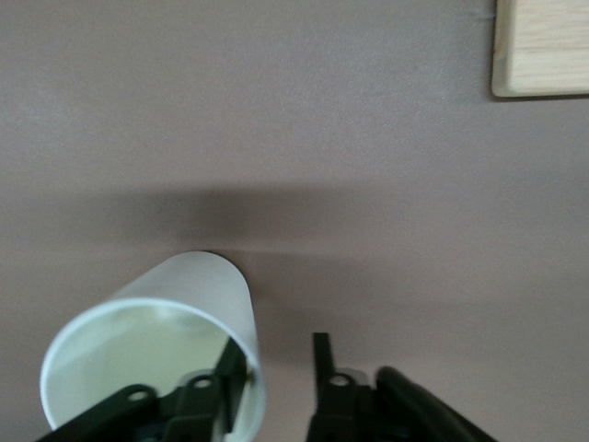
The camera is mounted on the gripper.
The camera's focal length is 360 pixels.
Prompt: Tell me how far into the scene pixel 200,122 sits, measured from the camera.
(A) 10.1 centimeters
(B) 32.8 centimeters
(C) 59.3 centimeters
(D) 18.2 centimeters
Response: D

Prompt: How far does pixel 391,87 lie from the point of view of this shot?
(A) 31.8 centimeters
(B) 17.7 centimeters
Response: B

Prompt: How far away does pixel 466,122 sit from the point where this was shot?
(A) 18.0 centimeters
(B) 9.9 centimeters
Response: A

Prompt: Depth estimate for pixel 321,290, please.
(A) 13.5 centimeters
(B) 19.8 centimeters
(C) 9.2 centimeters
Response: B

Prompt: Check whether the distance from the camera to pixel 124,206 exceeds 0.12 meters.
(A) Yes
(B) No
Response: A

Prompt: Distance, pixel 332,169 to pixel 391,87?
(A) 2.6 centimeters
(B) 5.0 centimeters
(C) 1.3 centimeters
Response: B

